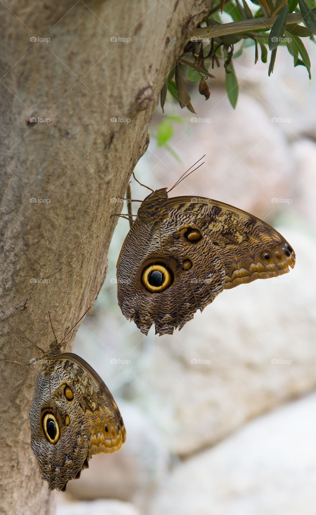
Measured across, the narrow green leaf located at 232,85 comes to 0.008 meters.
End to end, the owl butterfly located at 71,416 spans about 0.078 meters.
